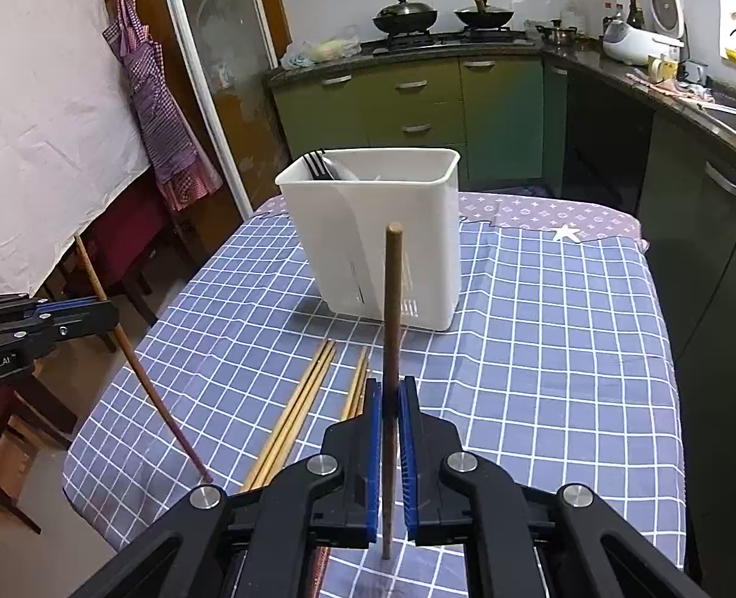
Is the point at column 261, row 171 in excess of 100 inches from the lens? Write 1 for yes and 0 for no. 0
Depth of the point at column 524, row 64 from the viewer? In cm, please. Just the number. 133.1
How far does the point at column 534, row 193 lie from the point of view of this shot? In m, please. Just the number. 1.752
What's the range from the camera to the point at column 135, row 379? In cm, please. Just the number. 38.2
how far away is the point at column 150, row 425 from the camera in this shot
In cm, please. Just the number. 32.8
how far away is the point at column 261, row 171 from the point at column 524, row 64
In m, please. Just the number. 1.276
